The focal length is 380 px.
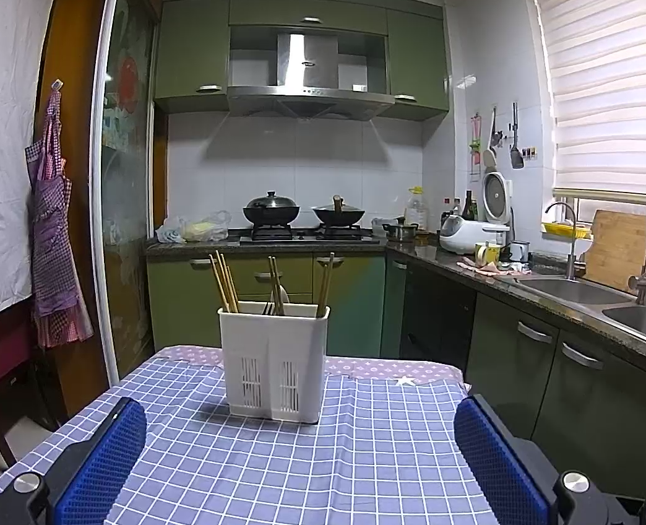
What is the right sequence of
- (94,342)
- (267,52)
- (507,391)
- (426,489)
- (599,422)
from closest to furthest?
(426,489)
(599,422)
(507,391)
(94,342)
(267,52)

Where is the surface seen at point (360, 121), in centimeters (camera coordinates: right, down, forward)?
(26.2, -95.7, 246.4)

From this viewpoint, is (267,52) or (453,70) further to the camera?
(267,52)

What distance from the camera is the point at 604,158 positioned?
120.7 cm

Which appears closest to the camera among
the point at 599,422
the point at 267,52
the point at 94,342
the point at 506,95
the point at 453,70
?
the point at 599,422

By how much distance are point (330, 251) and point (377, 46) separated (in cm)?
139.5

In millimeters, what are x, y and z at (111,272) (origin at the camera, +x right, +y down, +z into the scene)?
(-859, 25, 1389)

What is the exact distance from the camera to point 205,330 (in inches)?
76.60

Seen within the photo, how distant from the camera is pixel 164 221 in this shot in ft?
6.792

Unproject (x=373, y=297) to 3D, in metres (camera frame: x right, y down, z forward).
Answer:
(0.277, 0.189, 2.073)

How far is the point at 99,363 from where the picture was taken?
1.343m

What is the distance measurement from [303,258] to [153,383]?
141.4cm

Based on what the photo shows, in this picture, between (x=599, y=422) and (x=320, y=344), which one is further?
(x=599, y=422)

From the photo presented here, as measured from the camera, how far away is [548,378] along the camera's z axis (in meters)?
0.810

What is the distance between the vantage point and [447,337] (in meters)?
1.377

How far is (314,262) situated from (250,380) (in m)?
1.498

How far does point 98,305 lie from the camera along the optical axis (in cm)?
125.8

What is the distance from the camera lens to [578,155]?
136.1 cm

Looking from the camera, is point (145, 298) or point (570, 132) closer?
point (570, 132)

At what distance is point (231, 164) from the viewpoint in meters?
2.348

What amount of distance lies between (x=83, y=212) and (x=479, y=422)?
1523 mm

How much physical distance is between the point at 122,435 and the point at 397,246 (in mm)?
1971

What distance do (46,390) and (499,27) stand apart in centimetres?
298.9
